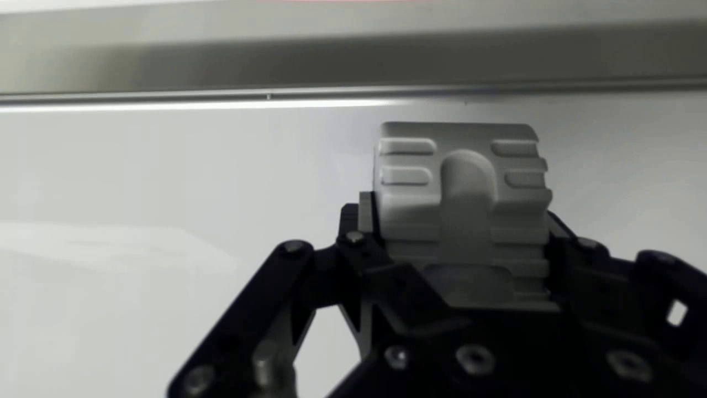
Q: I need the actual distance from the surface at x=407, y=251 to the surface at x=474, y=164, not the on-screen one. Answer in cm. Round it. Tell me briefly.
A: The distance separating the surface at x=407, y=251 and the surface at x=474, y=164 is roughly 4 cm.
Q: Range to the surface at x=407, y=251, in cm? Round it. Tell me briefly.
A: The depth of the surface at x=407, y=251 is 14 cm.
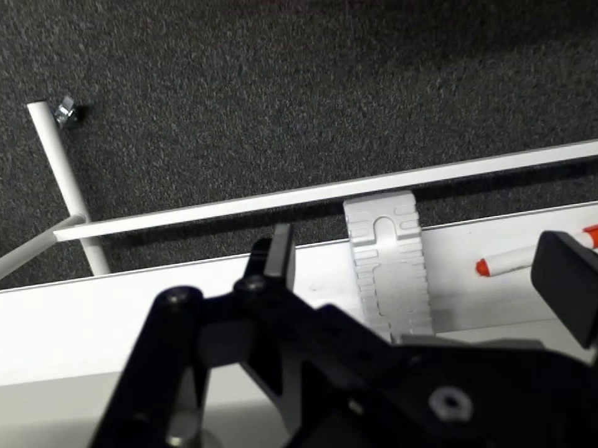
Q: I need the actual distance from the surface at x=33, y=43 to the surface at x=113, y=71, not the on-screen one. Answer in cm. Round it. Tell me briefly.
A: The distance separating the surface at x=33, y=43 and the surface at x=113, y=71 is roughly 18 cm.
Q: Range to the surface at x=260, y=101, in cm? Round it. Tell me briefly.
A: The depth of the surface at x=260, y=101 is 101 cm.
